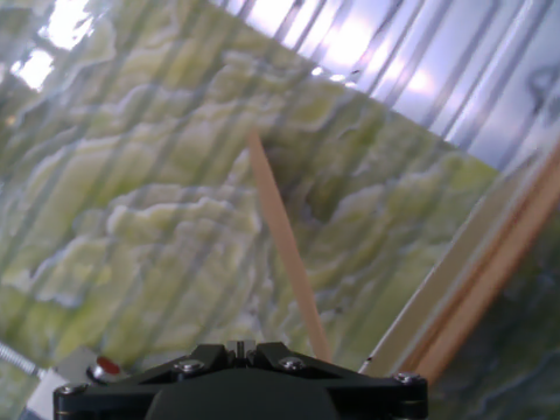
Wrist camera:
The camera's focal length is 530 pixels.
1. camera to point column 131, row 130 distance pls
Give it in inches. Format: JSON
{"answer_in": 19.2}
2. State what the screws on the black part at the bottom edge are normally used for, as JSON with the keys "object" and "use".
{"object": "screws", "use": "fastening parts together"}
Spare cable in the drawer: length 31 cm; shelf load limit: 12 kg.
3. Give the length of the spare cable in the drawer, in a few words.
31 cm
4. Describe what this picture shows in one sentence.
A blurry close-up shows a thin tan strip over a glossy, yellow-green surface with pale wavy markings, with a brown-edged board on the right, a shiny ridged silvery area at the top right and a black gripper at the bottom.
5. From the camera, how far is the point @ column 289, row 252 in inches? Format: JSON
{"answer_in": 18.4}
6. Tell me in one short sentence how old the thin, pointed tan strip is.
I can't tell its age from a photo.
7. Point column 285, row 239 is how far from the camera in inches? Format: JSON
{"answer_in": 18.6}
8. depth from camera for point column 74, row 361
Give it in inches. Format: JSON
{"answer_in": 17.9}
